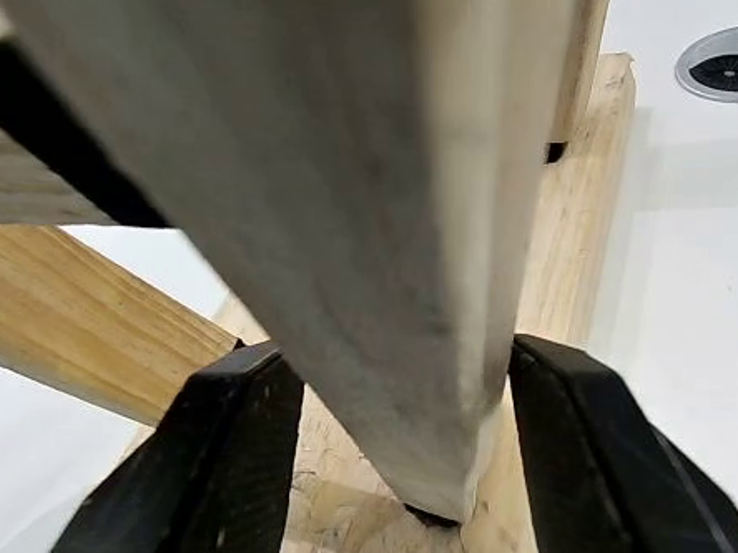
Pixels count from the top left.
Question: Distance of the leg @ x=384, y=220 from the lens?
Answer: Roughly 1.7 in.

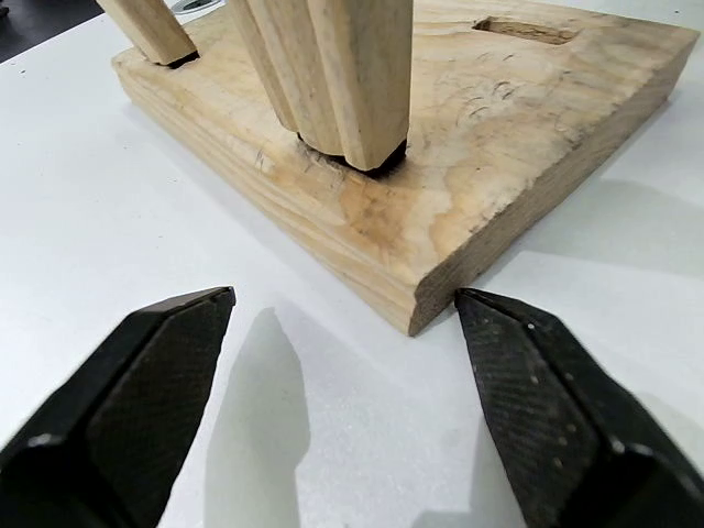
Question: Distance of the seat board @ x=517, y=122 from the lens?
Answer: Roughly 4.3 in.

